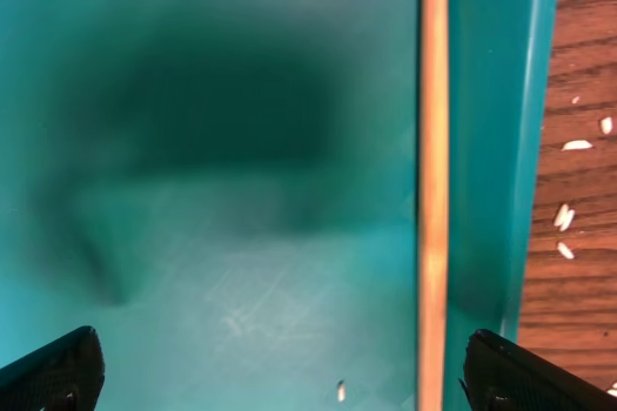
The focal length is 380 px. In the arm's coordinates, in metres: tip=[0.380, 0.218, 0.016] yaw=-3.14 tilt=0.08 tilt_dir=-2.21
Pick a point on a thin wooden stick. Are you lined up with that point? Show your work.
Thin wooden stick: pixel (434, 201)
Spot straight below the gripper: (279, 306)
Error right in the picture: about 0.040 m
Error up in the picture: about 0.034 m
Picture right, in the arm's axes = (cos(yaw), sin(yaw)) = (cos(-3.14), sin(-3.14)) = (-1.000, -0.002)
Picture up, in the arm's axes = (-sin(yaw), cos(yaw)) = (0.002, -1.000)
Move = error right * picture right + error up * picture up = 0.040 * (-1.000, -0.002) + 0.034 * (0.002, -1.000) = (-0.040, -0.034) m
Goal = tip + move = (0.380, 0.218) + (-0.040, -0.034) = (0.340, 0.184) m
Distance to move = sqrt((-0.040)^2 + (-0.034)^2) = 0.052 m
Lined up (within 0.02 m)? 0.052 >= 0.02, so no
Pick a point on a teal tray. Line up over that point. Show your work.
Teal tray: pixel (239, 235)
Spot straight below the gripper: (279, 306)
Error right in the picture: about -0.011 m
Error up in the picture: about 0.023 m
Picture right, in the arm's axes = (cos(yaw), sin(yaw)) = (cos(-3.14), sin(-3.14)) = (-1.000, -0.002)
Picture up, in the arm's axes = (-sin(yaw), cos(yaw)) = (0.002, -1.000)
Move = error right * picture right + error up * picture up = -0.011 * (-1.000, -0.002) + 0.023 * (0.002, -1.000) = (0.011, -0.023) m
Goal = tip + move = (0.380, 0.218) + (0.011, -0.023) = (0.391, 0.195) m
Distance to move = sqrt(0.011^2 + (-0.023)^2) = 0.025 m
Lined up to begin with (within 0.02 m)? 0.025 >= 0.02, so no
